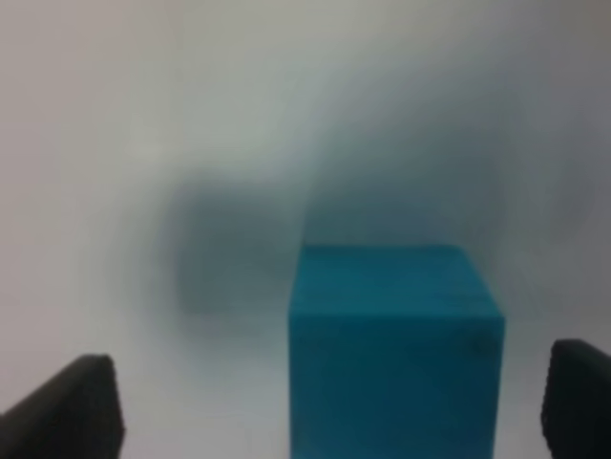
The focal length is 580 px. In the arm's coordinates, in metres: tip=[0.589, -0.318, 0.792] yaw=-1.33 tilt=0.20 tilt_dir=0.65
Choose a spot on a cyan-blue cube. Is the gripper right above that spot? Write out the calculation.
Cyan-blue cube: pixel (395, 343)
Going straight down, the gripper lands at: (319, 375)
Offset right in the image ≈ 0.014 m
Offset up in the image ≈ 0.012 m
Image right, in the arm's axes = (cos(yaw), sin(yaw)) = (cos(-1.33), sin(-1.33)) = (0.238, -0.971)
Image up, in the arm's axes = (-sin(yaw), cos(yaw)) = (0.971, 0.238)
Move = offset right * image right + offset up * image up = 0.014 * (0.238, -0.971) + 0.012 * (0.971, 0.238) = (0.015, -0.011) m
Target = tip + move = (0.589, -0.318) + (0.015, -0.011) = (0.604, -0.329) m
Length of the move = sqrt(0.015^2 + (-0.011)^2) = 0.019 m
Lined up (within 0.02 m)? 0.019 < 0.02, so yes
